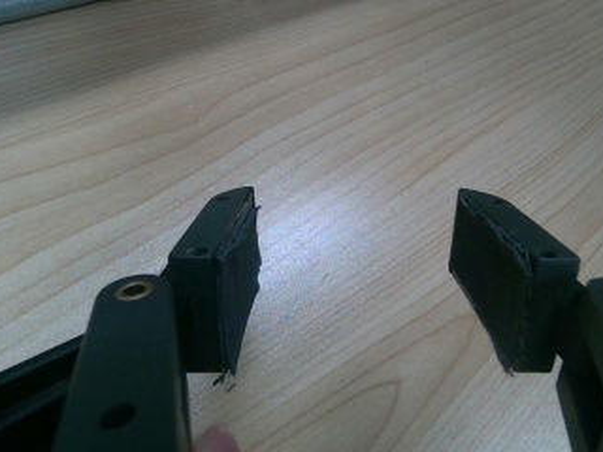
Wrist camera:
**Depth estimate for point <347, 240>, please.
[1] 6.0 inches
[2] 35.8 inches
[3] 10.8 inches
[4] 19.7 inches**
[1] 6.0 inches

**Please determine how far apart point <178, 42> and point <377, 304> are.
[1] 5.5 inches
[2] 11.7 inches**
[1] 5.5 inches

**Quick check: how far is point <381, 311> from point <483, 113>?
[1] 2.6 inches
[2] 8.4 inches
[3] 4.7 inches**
[3] 4.7 inches

